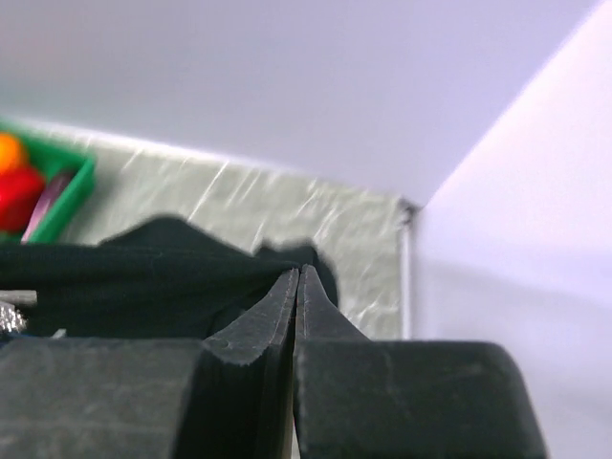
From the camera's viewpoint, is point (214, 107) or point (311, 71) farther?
point (214, 107)

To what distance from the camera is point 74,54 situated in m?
0.513

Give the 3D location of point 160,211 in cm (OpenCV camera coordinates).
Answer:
(-25.3, -2.6, 61.8)

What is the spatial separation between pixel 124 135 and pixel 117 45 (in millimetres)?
199

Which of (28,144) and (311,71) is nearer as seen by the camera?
(311,71)

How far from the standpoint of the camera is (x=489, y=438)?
2.8cm

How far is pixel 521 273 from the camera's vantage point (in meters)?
0.405

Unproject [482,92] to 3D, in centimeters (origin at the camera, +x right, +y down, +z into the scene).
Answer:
(21.3, -17.1, 47.2)

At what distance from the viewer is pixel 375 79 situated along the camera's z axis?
1.586 ft

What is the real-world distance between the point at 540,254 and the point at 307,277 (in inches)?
13.50

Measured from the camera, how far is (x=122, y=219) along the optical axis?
60.2cm

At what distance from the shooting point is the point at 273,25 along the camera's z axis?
17.18 inches

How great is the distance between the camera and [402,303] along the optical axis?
0.616 meters

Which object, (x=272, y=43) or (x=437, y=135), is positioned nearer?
(x=272, y=43)

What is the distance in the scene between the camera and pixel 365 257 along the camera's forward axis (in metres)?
0.642

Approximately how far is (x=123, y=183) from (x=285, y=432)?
65.3cm

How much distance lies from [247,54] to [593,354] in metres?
0.482

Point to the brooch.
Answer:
(10, 314)
